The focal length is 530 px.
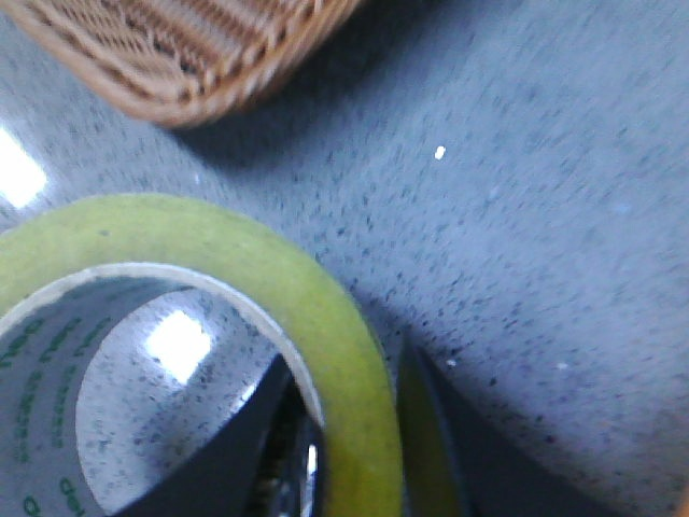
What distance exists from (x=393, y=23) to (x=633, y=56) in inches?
4.65

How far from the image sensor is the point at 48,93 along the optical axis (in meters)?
0.276

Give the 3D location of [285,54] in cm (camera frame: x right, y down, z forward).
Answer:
(-2.0, -7.0, 19.5)

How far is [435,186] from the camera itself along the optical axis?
0.243 metres

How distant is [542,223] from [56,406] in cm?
19.5

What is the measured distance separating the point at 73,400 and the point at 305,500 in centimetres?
8.3

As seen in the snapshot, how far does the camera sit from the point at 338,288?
11.1 centimetres

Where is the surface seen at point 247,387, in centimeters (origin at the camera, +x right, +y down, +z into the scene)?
(-3.8, 5.8, 21.7)

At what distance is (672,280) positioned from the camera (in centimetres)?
22.1

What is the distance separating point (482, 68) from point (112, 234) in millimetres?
215

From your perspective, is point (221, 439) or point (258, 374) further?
point (258, 374)

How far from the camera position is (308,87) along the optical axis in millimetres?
265

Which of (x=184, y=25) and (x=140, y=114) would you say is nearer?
(x=140, y=114)

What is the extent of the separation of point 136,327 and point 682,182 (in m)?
0.246

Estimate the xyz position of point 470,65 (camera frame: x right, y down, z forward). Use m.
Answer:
(0.064, -0.090, 0.264)

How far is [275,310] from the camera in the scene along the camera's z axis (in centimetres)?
10.3

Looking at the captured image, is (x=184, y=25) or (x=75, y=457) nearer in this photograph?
(x=75, y=457)

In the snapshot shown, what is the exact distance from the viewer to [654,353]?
211mm

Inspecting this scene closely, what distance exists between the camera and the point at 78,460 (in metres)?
0.146

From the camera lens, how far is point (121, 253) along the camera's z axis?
0.102 metres

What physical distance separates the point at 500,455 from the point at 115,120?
25.3cm

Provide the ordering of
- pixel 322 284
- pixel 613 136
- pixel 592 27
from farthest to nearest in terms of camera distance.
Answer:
pixel 592 27
pixel 613 136
pixel 322 284

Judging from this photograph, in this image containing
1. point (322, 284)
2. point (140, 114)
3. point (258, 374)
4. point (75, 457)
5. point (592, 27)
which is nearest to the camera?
point (322, 284)
